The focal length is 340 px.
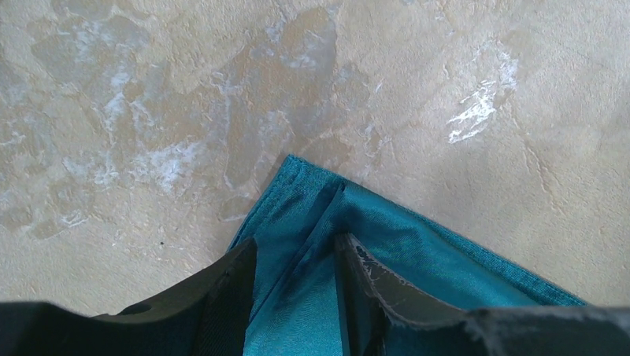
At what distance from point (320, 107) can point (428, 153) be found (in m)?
0.05

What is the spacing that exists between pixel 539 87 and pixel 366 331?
0.14 meters

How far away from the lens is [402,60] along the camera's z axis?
144mm

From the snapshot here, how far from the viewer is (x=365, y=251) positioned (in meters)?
0.12

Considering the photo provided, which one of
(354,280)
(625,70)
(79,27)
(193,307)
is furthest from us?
(625,70)

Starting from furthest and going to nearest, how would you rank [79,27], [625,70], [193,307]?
[625,70], [79,27], [193,307]

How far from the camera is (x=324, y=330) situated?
0.16m

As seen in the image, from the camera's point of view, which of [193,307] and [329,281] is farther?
[329,281]

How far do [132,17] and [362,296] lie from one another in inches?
5.28

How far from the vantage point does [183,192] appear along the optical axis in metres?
0.14

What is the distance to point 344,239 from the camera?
14.0 centimetres

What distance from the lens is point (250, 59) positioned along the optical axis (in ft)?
0.46

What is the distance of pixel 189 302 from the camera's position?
0.250ft

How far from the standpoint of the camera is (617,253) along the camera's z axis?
0.17m

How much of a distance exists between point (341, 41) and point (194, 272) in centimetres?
11.9

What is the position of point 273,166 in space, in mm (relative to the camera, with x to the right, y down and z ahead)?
(-18, -5, 147)

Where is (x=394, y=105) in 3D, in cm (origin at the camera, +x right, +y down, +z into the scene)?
(3.5, -3.1, 14.7)

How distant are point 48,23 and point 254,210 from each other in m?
0.11

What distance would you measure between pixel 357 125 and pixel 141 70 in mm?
91

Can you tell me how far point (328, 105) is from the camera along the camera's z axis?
0.14 m

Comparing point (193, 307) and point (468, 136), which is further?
point (468, 136)

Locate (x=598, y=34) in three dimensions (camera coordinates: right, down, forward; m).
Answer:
(0.126, -0.064, 0.149)

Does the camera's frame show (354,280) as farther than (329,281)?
No
